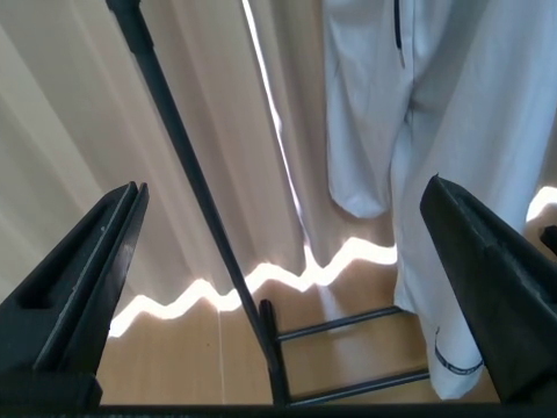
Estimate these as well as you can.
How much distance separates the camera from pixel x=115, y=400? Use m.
0.905

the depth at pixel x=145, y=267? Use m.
0.880

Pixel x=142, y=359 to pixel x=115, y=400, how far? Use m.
0.109

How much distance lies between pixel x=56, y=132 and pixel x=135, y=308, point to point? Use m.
0.523

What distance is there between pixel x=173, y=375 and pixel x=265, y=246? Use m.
0.390

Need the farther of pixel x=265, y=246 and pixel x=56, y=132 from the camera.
pixel x=265, y=246

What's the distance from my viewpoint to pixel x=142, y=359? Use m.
0.959

